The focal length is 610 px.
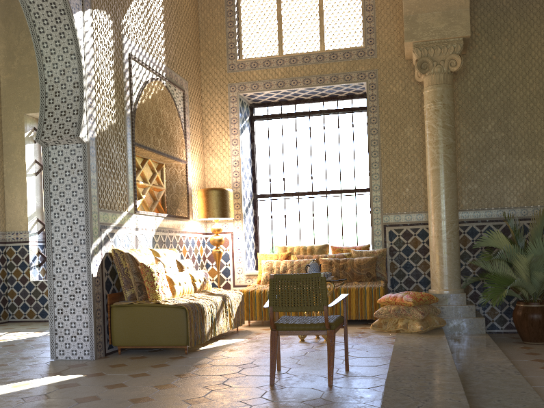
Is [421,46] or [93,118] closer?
[93,118]

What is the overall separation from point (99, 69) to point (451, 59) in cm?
647

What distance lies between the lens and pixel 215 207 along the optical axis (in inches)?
488

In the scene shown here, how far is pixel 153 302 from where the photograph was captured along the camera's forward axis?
8.86 m

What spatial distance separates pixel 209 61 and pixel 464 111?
5.66 meters

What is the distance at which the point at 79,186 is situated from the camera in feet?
28.9

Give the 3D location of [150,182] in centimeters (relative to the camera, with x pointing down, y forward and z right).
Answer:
(-40, 1153, -227)

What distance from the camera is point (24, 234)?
14.6 m

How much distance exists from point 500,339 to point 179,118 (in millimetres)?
7608

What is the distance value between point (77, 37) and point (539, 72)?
8.76 meters

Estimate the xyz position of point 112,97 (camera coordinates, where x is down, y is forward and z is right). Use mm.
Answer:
(-1652, 9715, -2489)

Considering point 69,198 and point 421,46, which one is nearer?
point 69,198

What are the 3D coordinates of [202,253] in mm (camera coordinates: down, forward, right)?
(1086, 13221, -1521)

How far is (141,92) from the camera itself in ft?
35.2

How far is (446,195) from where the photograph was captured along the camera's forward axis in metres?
11.5

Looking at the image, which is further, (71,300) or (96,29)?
(96,29)

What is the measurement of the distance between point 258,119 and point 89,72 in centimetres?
592

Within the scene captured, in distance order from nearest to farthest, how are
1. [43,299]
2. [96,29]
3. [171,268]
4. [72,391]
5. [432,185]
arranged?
[72,391], [96,29], [171,268], [432,185], [43,299]

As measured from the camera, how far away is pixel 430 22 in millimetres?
11664

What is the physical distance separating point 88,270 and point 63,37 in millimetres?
3305

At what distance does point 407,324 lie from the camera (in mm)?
10036

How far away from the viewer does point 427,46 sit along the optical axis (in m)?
11.7

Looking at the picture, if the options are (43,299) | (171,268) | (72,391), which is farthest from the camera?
(43,299)
